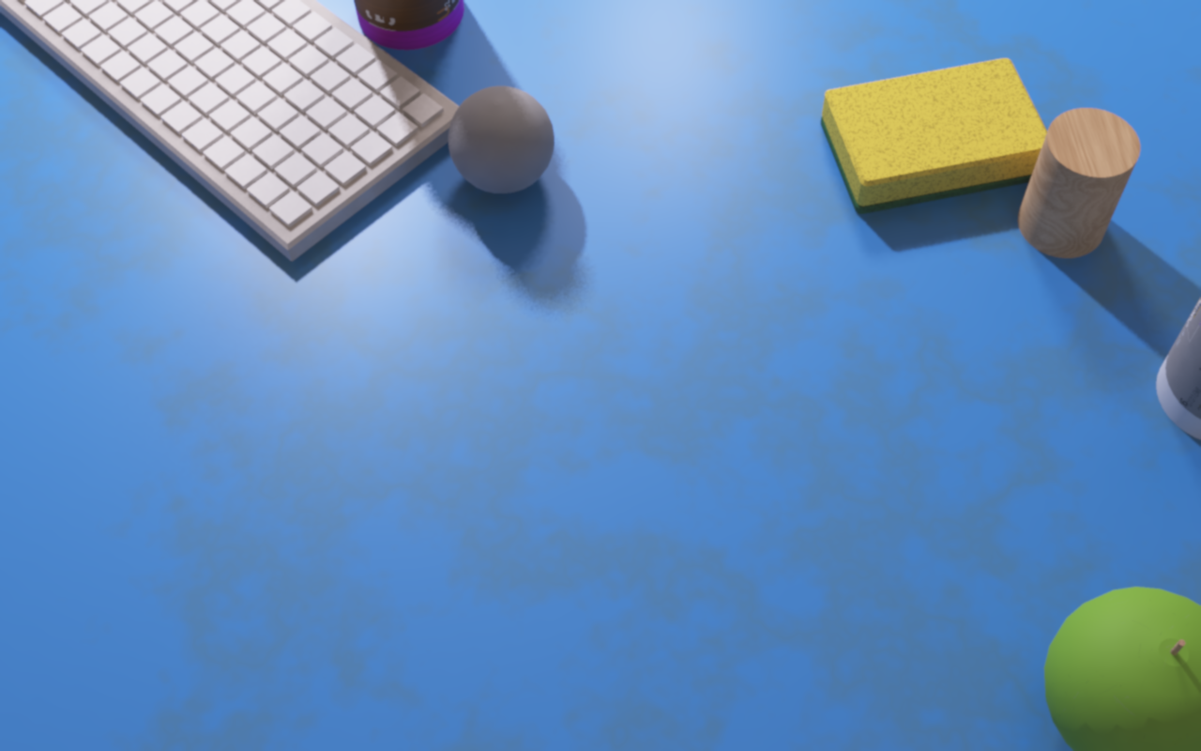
- What's the depth to the cylinder?
- 70.4 cm
- What's the depth to the sponge?
- 76.5 cm
- What's the depth to the ball?
- 73.9 cm
